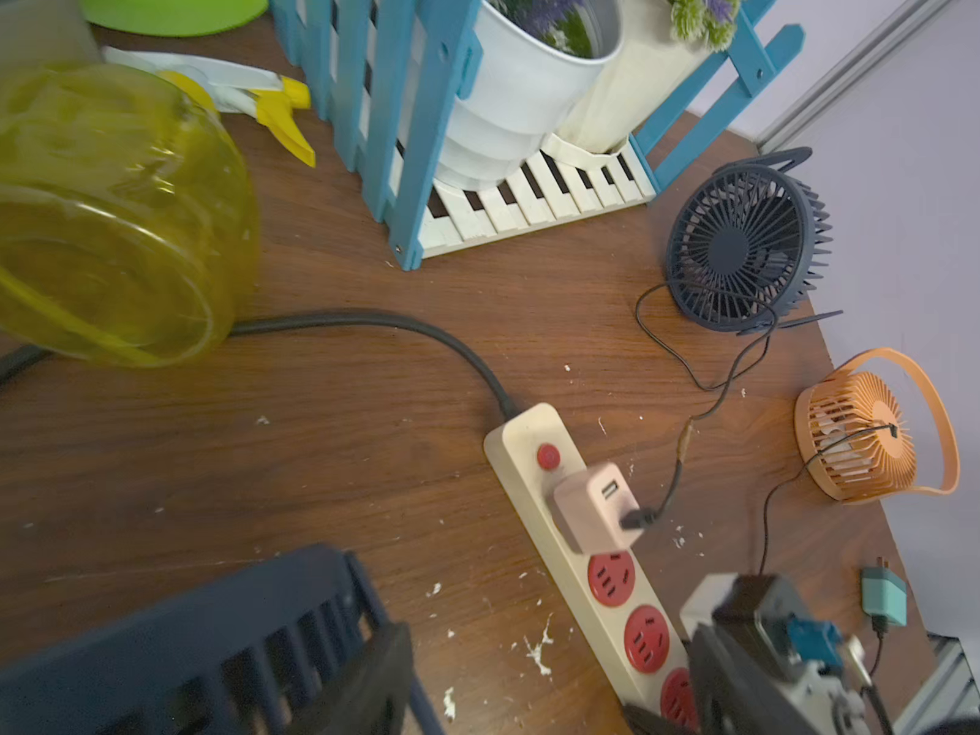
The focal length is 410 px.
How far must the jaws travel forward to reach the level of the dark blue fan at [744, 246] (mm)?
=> 313 mm
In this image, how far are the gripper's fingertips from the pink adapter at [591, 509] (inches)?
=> 5.3 in
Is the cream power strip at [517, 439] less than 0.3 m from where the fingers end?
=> Yes
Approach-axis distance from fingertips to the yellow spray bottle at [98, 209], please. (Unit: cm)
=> 8.9 cm
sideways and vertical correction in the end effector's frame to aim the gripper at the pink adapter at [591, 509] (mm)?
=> Right: 24 mm, down: 67 mm
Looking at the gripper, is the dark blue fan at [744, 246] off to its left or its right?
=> Right
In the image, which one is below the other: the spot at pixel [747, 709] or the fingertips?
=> The spot at pixel [747, 709]
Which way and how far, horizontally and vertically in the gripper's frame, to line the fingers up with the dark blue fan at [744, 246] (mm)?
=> Right: 172 mm, up: 35 mm
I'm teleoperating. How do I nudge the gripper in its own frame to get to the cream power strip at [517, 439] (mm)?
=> Left: 18 mm, down: 49 mm, forward: 153 mm
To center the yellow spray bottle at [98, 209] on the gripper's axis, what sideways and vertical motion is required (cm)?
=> Left: 15.2 cm, up: 7.8 cm
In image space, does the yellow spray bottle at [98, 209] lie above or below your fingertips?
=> Above
